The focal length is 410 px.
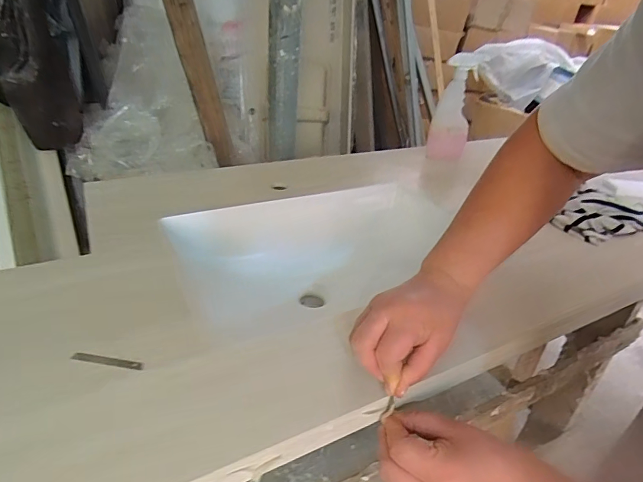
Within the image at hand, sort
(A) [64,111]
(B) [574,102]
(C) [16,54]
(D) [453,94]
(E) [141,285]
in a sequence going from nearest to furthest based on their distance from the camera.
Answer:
(B) [574,102], (E) [141,285], (D) [453,94], (C) [16,54], (A) [64,111]

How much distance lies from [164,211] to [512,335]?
550 millimetres

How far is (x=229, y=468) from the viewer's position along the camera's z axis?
32.0 cm

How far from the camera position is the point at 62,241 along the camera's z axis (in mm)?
1599

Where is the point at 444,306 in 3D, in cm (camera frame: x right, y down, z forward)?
(11.4, 6.1, 38.3)

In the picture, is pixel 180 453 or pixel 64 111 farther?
pixel 64 111

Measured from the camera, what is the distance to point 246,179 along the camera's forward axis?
2.645ft

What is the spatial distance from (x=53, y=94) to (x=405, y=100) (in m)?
2.033

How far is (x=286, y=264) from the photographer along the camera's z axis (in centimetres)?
75.9

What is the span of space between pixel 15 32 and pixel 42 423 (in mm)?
1248

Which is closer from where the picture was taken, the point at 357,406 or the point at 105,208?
the point at 357,406

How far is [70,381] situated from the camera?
37.8 centimetres

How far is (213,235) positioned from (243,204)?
0.073 m

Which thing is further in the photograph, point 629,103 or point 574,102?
point 574,102

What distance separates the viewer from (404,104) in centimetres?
270.9

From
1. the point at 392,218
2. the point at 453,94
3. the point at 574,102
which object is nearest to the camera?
the point at 574,102

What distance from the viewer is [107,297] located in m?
0.471

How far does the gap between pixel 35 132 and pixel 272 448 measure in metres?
1.444

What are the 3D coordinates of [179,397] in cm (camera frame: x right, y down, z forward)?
(-12.7, 14.0, 36.9)

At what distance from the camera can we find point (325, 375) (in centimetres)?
39.6

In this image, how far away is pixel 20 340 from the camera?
1.342 feet

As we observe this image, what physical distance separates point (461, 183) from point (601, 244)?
32.3cm

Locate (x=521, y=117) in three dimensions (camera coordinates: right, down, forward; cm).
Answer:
(115.3, -71.4, 237.3)
